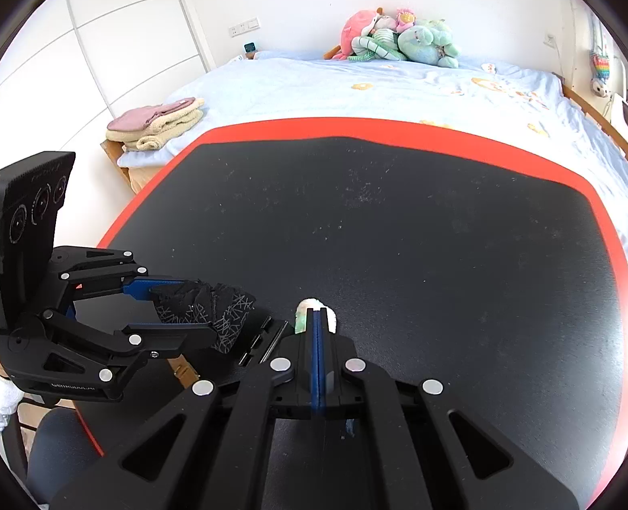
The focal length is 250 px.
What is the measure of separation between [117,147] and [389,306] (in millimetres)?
1127

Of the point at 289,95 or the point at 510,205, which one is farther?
the point at 289,95

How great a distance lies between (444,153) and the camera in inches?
9.65

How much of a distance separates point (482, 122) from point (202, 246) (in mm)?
593

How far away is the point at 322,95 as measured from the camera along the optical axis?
1.969 ft

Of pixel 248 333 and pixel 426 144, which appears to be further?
pixel 426 144

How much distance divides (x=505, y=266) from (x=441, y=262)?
57mm

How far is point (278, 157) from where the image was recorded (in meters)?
0.295

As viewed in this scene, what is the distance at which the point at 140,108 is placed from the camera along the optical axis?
2.167ft

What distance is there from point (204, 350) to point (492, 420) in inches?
7.96

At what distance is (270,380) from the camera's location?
68mm

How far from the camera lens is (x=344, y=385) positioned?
0.071 meters

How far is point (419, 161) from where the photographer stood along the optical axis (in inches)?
9.53

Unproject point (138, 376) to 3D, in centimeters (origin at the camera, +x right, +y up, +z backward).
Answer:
(-15.0, -10.4, -15.4)

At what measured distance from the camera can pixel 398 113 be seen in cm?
44.9

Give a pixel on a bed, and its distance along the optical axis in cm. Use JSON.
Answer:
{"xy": [394, 95], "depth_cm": 53.0}

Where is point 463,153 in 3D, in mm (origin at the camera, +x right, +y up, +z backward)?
(180, 123, -241)

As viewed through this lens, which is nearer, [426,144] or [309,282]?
[309,282]
